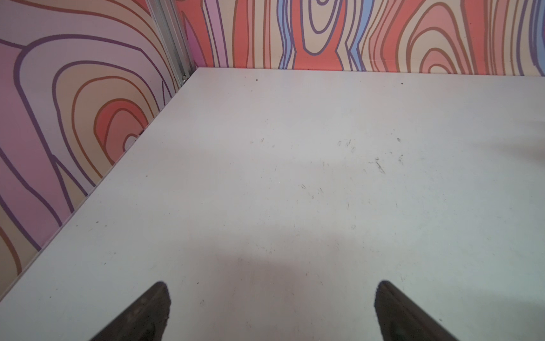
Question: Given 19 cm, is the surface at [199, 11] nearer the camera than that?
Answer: No

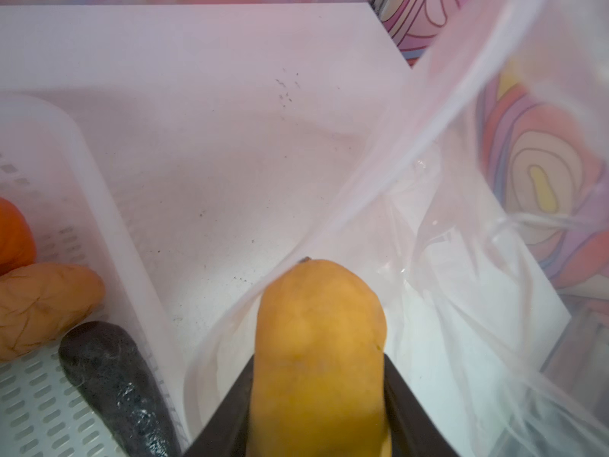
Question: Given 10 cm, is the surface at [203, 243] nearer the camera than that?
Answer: No

